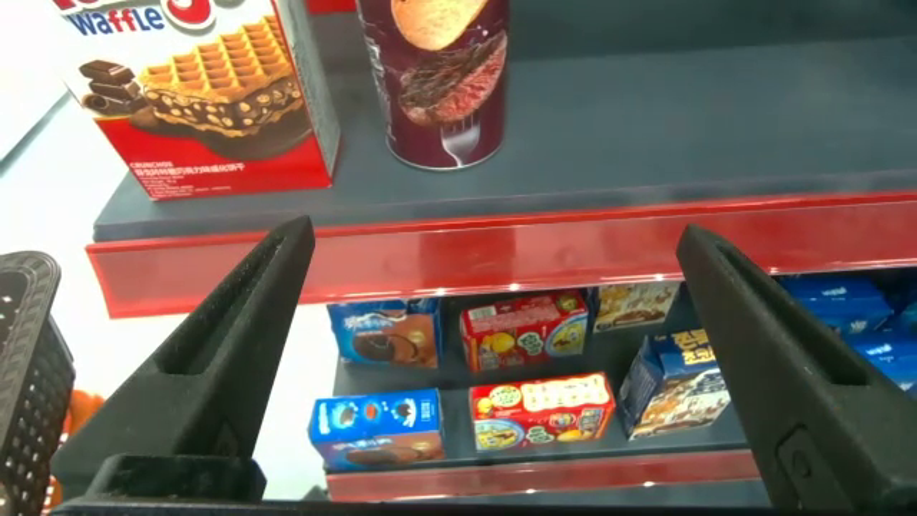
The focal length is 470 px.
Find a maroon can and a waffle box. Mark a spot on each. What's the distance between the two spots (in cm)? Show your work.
Maroon can: pixel (437, 40), depth ≈ 18.1 cm
Waffle box: pixel (192, 73), depth ≈ 17.5 cm
Offset across the image ≈ 9.3 cm
Depth offset = 18.1 − 17.5 = 0.6 cm
Straight-line distance = √(offset across the image² + depth offset²) = √(9.3² + 0.6²) = 9.3 cm
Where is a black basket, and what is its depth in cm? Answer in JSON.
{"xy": [30, 331], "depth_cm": 24.9}
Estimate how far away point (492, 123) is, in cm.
22.2
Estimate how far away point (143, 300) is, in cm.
22.5
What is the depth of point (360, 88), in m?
0.282
